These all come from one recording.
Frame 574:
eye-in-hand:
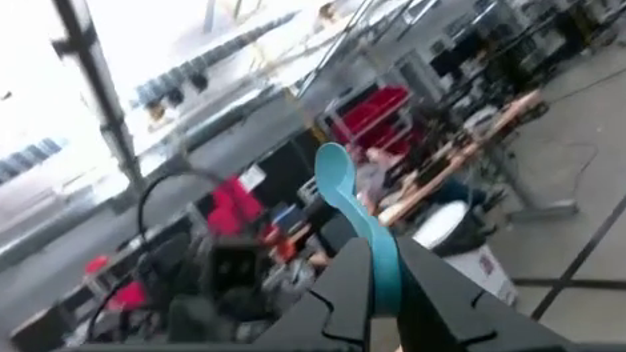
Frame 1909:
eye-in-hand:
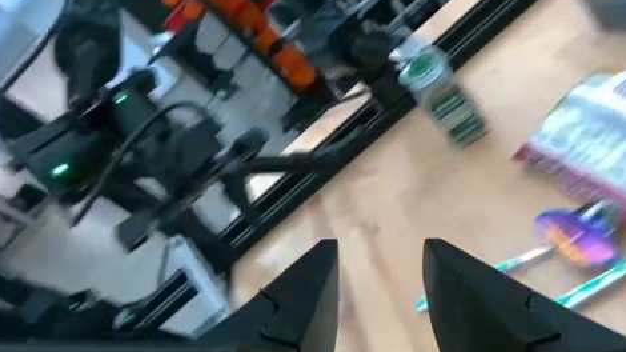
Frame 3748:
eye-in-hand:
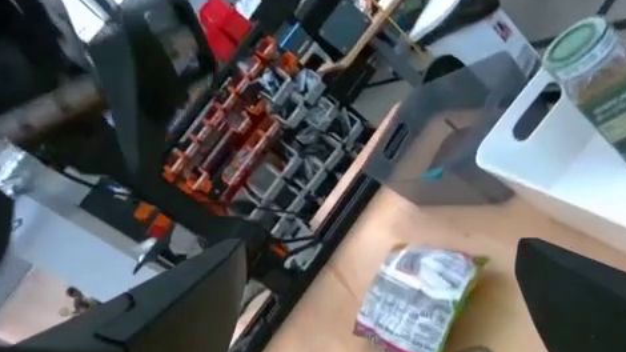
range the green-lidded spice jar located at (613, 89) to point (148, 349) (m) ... 0.3
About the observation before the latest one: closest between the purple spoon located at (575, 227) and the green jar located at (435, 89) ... purple spoon
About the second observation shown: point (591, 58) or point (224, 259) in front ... point (591, 58)
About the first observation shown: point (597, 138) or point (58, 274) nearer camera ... point (597, 138)
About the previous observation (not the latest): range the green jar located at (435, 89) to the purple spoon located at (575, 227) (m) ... 0.2
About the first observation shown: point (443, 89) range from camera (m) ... 5.0
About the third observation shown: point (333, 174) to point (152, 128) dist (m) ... 2.2
